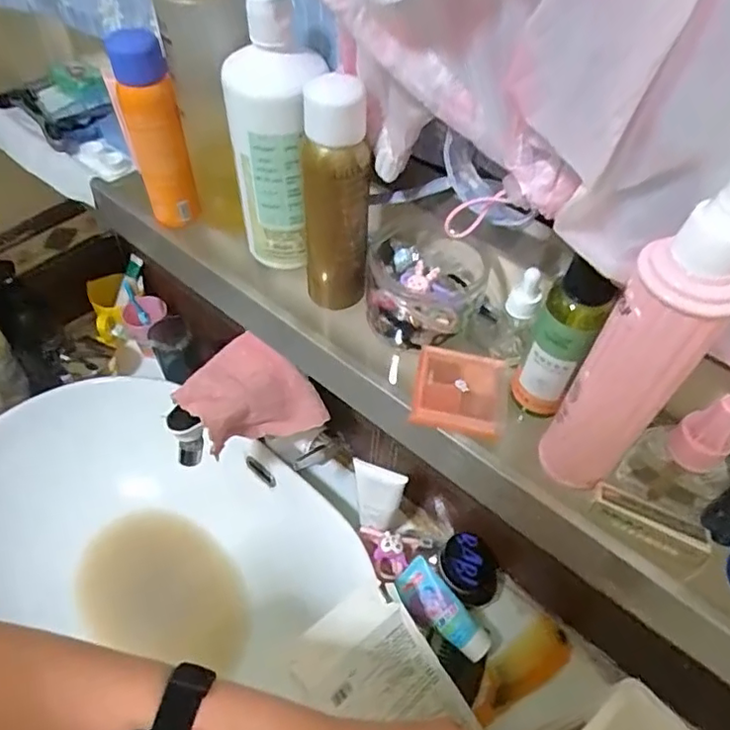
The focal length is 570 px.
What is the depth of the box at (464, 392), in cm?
38.0
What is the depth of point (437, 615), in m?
0.618
